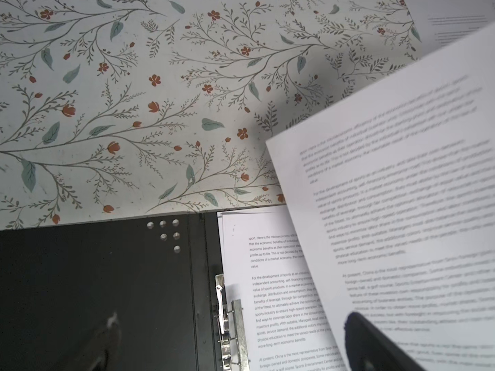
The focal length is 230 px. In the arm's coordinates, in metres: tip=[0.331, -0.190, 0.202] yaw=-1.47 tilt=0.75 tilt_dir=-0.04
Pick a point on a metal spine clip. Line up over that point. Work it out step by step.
Metal spine clip: pixel (237, 309)
Where the gripper would land: (208, 287)
Offset right in the picture ≈ 0.031 m
Offset up in the picture ≈ -0.020 m
Picture right, in the arm's axes = (cos(yaw), sin(yaw)) = (cos(-1.47), sin(-1.47)) = (0.101, -0.995)
Picture up, in the arm's axes = (-sin(yaw), cos(yaw)) = (0.995, 0.101)
Move = offset right × picture right + offset up × picture up = 0.031 × (0.101, -0.995) + (-0.020) × (0.995, 0.101) = (-0.017, -0.033) m
Target = tip + move = (0.331, -0.190) + (-0.017, -0.033) = (0.314, -0.223) m
Length of the move = √((-0.017)² + (-0.033)²) = 0.037 m
Lined up before the move (within 0.02 m)? 0.037 ≥ 0.02, so no
